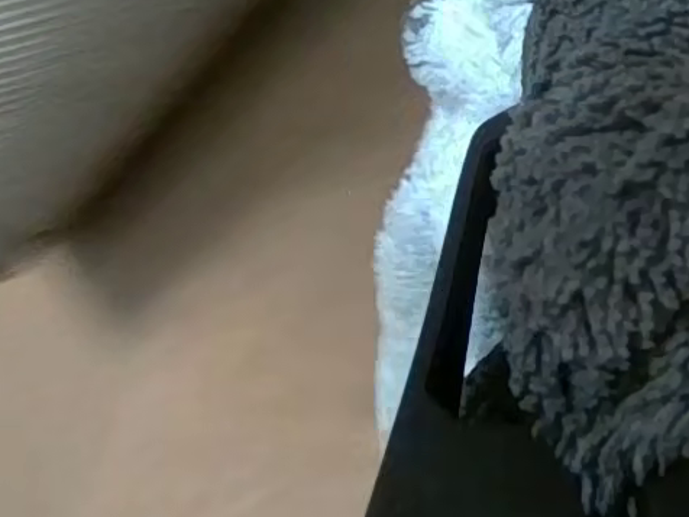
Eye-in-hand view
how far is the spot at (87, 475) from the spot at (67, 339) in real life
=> Around 5.1 centimeters.
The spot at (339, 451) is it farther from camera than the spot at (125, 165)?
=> no
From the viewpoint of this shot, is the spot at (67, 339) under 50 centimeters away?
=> yes
